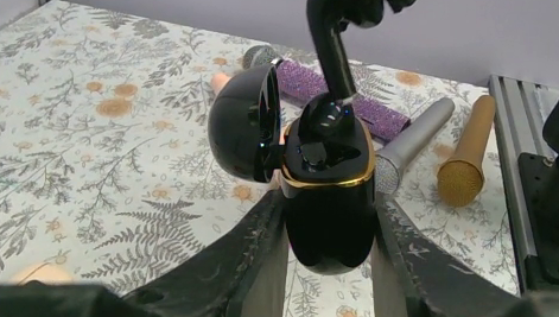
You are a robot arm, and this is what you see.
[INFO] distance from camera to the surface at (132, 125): 60.6 cm
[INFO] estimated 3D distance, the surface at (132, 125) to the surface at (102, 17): 29.8 cm
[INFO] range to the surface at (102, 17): 81.8 cm
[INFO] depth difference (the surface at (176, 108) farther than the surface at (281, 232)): 51.2 cm
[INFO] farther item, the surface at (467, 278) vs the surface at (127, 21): The surface at (127, 21)
